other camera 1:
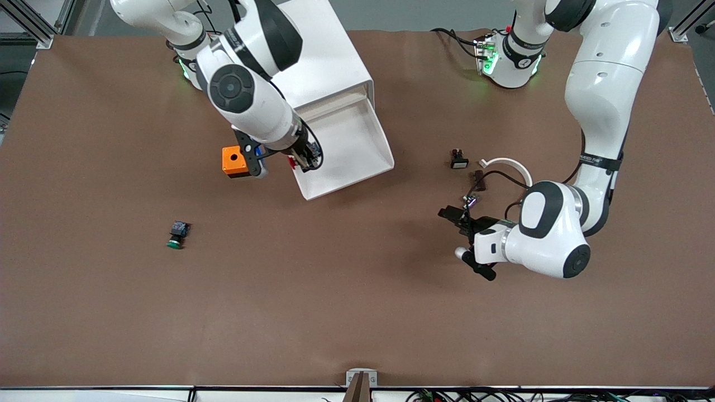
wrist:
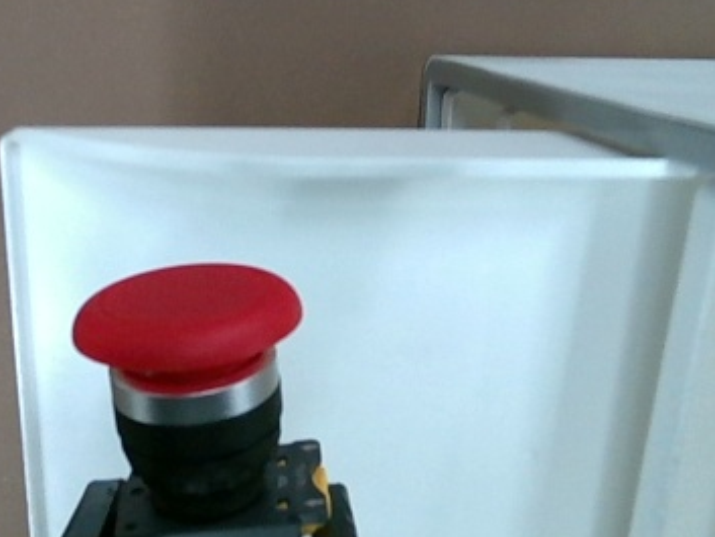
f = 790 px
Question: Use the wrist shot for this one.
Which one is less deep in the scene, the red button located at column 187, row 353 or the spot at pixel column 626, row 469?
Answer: red button located at column 187, row 353

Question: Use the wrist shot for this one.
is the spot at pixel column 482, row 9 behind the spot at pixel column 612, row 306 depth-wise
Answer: yes

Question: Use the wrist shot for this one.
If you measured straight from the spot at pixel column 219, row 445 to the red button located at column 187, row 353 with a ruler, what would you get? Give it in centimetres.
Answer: 1.8

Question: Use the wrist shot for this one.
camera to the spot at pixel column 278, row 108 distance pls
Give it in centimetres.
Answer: 39.6

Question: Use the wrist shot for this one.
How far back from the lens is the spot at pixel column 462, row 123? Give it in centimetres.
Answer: 36.6

